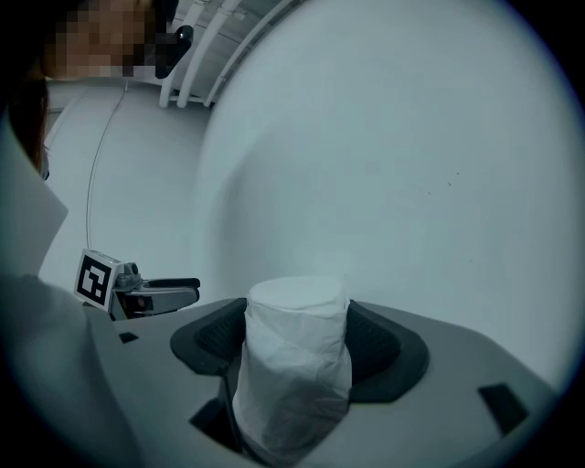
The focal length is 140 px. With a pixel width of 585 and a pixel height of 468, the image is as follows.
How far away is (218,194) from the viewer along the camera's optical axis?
36.3 cm

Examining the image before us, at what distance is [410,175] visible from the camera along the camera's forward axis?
0.07 m

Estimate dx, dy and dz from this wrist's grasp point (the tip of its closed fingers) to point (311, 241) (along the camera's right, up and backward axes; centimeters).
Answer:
(2.4, 4.5, -2.2)

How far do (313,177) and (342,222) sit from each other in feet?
0.18

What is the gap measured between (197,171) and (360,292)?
1.12 metres

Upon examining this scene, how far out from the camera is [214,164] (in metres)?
0.44

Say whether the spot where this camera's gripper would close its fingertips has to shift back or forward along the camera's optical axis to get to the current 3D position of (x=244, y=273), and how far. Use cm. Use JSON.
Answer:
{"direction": "forward", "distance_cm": 11.8}

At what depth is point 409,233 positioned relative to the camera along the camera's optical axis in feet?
0.24

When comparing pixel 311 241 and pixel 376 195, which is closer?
pixel 376 195

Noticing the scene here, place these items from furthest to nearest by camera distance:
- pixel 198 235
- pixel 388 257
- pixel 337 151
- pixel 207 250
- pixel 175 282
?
pixel 198 235 > pixel 207 250 > pixel 175 282 > pixel 337 151 > pixel 388 257

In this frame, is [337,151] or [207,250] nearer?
[337,151]

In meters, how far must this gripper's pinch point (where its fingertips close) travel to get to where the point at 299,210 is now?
0.08

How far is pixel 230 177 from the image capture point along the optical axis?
0.29m

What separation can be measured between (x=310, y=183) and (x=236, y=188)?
193mm

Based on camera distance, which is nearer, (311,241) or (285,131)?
(311,241)

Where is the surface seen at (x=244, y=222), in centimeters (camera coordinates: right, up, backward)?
(-8.4, 1.8, -22.8)

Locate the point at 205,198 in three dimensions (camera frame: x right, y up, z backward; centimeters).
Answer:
(-36.5, 14.2, -50.5)

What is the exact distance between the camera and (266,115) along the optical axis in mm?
202

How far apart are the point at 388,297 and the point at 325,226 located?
7.4 centimetres

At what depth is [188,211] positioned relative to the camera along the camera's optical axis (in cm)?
89.1

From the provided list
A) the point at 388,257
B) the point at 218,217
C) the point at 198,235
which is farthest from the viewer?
the point at 198,235

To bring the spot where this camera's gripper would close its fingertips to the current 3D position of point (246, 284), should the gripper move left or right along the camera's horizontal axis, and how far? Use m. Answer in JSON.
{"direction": "left", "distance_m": 0.073}

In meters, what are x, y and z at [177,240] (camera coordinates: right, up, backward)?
(-0.823, -0.054, -0.814)

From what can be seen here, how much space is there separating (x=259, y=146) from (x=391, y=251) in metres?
0.24

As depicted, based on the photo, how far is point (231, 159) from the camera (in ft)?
1.00

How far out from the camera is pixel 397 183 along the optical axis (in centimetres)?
7.8

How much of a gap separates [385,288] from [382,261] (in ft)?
0.06
